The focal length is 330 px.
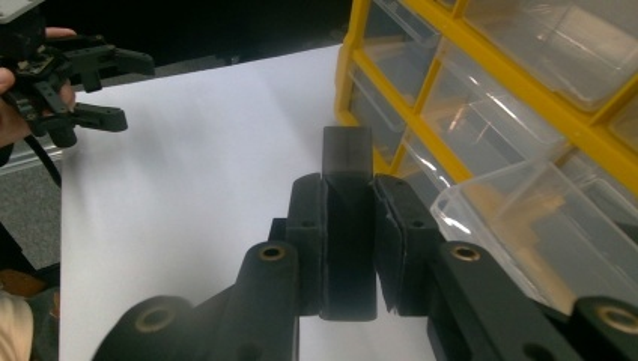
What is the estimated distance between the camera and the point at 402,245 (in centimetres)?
7.5

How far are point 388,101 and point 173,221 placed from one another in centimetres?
26.9

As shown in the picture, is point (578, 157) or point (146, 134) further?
point (146, 134)

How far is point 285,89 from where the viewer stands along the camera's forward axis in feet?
1.688

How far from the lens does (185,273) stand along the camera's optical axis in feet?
1.081

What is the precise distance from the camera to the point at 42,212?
1.084m

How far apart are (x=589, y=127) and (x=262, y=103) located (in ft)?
1.314

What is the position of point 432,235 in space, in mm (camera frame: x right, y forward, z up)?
(26, 74, -13)

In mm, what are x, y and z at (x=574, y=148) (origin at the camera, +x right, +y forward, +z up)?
(149, 189, 19)

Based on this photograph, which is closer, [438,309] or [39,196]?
[438,309]

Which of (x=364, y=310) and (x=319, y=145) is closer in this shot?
(x=364, y=310)

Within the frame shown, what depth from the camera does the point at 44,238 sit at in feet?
3.388

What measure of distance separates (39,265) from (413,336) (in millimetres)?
1159

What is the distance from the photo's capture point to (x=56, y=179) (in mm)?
482

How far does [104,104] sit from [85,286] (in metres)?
0.270

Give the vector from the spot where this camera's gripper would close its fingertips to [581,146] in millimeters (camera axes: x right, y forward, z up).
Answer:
(138, 69, 25)

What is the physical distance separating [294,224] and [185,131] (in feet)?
1.361

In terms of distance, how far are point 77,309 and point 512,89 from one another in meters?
0.402

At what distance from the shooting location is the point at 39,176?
3.809 ft

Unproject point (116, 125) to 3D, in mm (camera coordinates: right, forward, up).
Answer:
(-187, 302, 51)

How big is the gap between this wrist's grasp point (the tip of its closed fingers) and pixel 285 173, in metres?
0.305

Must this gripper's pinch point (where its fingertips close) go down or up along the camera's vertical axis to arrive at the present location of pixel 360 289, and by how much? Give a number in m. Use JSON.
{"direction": "down", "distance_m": 0.028}

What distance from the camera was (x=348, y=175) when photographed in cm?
9.8

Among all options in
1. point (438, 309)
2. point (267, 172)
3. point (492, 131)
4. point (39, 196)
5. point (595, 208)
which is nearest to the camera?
point (438, 309)

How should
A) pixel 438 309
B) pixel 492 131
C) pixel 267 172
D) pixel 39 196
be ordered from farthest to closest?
pixel 39 196, pixel 267 172, pixel 492 131, pixel 438 309

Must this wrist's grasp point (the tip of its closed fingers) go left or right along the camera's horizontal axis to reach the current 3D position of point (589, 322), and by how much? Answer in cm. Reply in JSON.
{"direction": "right", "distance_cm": 3.8}

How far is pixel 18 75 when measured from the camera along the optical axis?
0.289 meters
